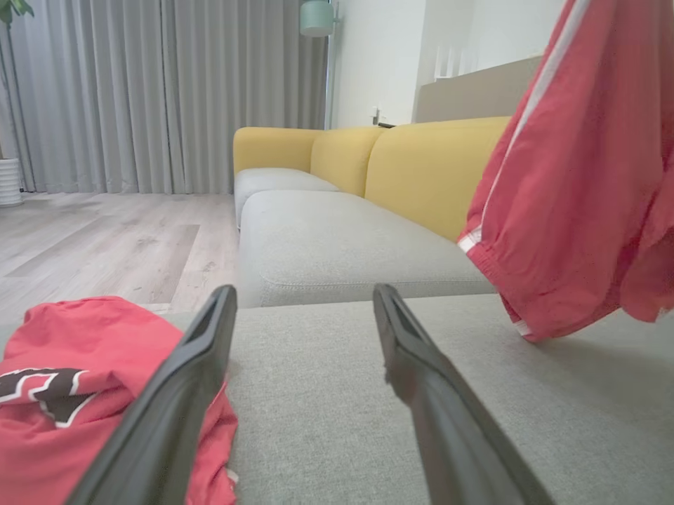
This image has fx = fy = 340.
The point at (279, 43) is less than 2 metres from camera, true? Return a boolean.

false

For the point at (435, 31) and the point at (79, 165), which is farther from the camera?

the point at (79, 165)

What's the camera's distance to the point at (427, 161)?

1.21 metres

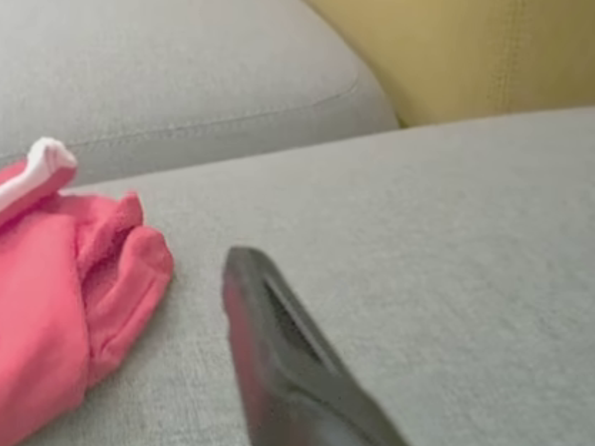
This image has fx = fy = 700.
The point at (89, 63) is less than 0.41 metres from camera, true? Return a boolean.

false

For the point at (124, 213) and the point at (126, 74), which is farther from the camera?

the point at (126, 74)

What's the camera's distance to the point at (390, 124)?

0.61 metres

